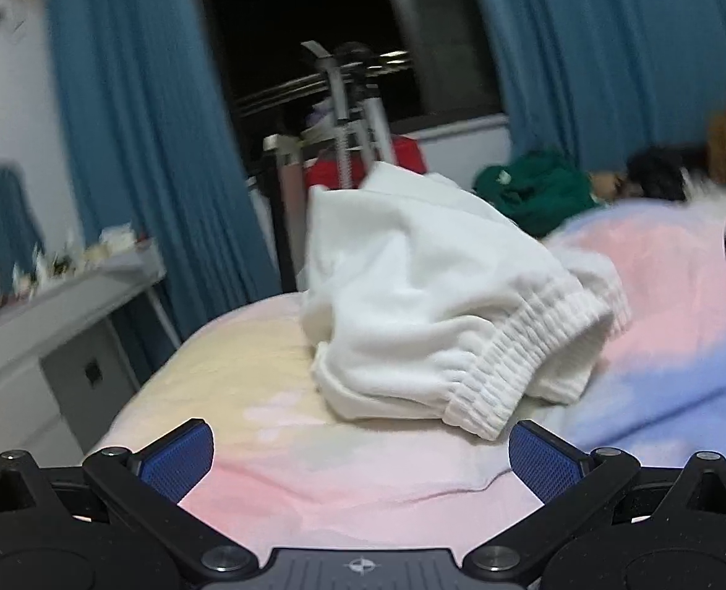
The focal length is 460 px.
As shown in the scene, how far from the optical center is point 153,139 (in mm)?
1818

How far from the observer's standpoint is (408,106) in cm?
196.9

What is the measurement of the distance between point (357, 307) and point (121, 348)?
206.1 centimetres

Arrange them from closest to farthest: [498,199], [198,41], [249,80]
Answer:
[498,199] < [198,41] < [249,80]

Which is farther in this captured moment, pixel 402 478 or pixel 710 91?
pixel 710 91

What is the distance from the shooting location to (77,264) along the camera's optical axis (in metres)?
1.620

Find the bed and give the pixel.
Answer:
(699, 328)

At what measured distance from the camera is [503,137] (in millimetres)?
1809

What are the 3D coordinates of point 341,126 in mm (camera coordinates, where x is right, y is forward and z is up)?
(-61, 1293, 487)

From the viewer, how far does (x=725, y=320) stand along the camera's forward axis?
1.148 feet

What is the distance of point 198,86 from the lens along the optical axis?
175.9cm

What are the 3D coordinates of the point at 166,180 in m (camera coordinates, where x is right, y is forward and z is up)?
(-0.857, 1.880, 0.507)

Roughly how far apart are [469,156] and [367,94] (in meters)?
0.751

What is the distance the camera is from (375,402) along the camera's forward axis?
324mm

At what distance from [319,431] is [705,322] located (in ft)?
1.215

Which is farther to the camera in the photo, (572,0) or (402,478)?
(572,0)

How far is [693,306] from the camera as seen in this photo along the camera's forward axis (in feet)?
1.305

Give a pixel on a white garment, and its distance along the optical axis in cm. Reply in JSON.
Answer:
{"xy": [439, 291], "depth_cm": 31.3}

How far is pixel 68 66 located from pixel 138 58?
0.419 meters
